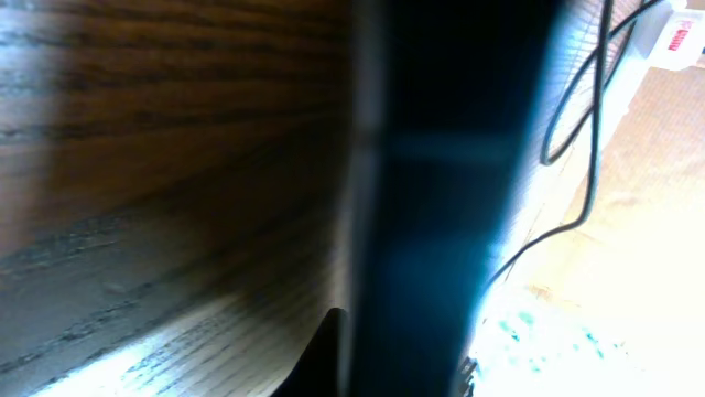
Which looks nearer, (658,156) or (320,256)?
(320,256)

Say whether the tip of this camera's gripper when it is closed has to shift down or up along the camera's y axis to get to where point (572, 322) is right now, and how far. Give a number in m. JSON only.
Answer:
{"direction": "down", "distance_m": 0.276}

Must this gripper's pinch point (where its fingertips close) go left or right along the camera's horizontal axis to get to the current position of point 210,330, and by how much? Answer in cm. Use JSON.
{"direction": "left", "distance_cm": 3.1}

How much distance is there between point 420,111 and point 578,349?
41.41 inches

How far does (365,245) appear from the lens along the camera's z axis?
0.114 m

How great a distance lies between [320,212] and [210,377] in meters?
0.048

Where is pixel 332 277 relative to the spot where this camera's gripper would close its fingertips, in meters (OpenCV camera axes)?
(-0.006, -0.010, 0.016)

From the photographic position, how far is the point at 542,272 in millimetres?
905

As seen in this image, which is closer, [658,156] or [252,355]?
[252,355]

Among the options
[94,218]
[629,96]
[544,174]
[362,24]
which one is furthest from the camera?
[629,96]

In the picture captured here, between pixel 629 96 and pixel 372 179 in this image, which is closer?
pixel 372 179

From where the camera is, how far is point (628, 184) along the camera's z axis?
2.440 feet

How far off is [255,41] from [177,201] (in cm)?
3.1

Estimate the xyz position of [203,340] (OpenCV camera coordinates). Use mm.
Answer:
(-34, 32, 80)

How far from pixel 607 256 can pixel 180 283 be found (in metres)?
0.962

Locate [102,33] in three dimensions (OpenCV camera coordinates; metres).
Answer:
(-0.031, -0.021, 0.044)

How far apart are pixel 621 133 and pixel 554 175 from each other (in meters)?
0.504

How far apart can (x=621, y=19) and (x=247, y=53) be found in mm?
354

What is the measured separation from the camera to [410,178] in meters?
0.113

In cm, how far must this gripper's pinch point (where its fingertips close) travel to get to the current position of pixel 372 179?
4.1

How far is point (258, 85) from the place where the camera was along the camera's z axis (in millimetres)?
64

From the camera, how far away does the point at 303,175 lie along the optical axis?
8.3cm

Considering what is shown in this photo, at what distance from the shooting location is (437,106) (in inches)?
4.36

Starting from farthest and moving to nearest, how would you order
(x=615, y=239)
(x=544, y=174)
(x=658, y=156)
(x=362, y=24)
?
(x=615, y=239) → (x=658, y=156) → (x=544, y=174) → (x=362, y=24)

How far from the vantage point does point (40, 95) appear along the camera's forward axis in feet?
0.141

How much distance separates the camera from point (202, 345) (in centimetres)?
8.0

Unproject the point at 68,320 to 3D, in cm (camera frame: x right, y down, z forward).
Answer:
(-4.6, 1.9, 5.7)
